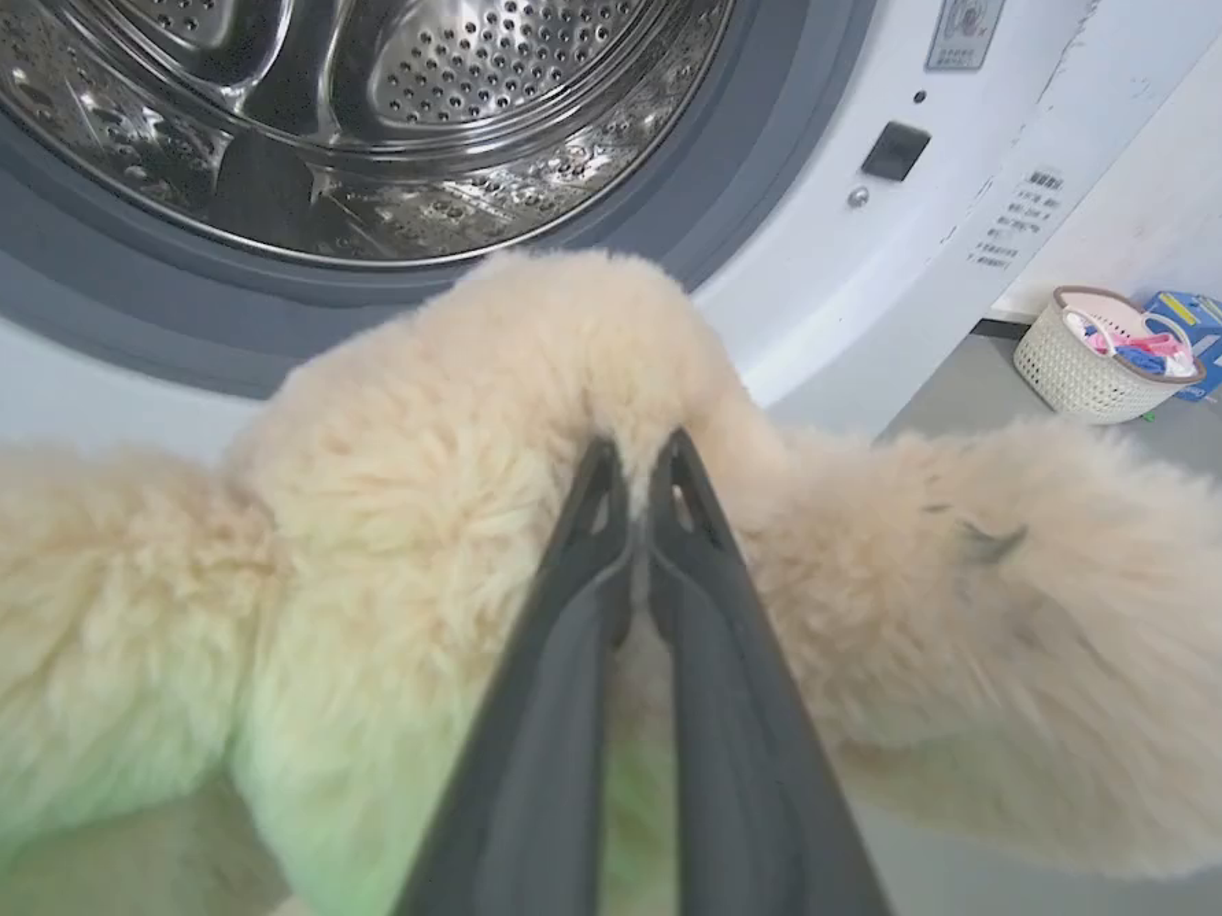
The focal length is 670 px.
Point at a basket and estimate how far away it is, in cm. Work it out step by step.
Position in the image: (1086, 383)
Opposite edges: (1038, 317), (1164, 399)
Size in the image = sqrt((1164 - 1038)^2 + (399 - 317)^2) = 150 px
Physical size ≈ 26.7 cm
Depth = focal length * physical size / size in the image = 670 * 26.7 / 150 = 119.3 cm
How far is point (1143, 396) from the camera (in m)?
1.183
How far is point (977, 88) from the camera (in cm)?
26.0
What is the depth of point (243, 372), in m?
0.276
